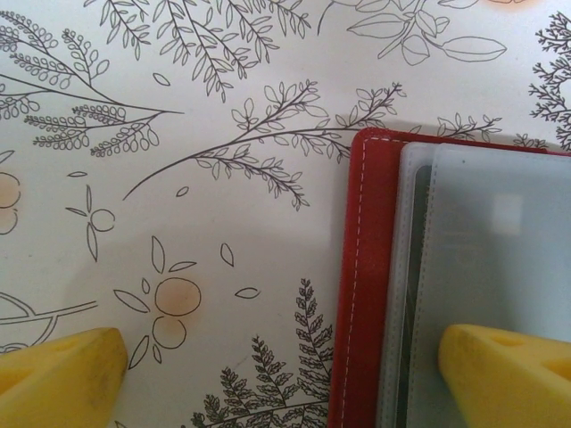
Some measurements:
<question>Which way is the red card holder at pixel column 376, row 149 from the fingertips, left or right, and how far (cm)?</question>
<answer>Roughly 2.2 cm right.</answer>
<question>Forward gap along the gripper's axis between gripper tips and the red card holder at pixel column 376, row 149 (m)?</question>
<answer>0.024 m.</answer>
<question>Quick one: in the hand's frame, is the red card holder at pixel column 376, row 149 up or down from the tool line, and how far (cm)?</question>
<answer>Move 4.6 cm up.</answer>
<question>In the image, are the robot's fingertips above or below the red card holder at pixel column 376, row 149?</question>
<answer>The robot's fingertips appear below the red card holder at pixel column 376, row 149 in the image.</answer>
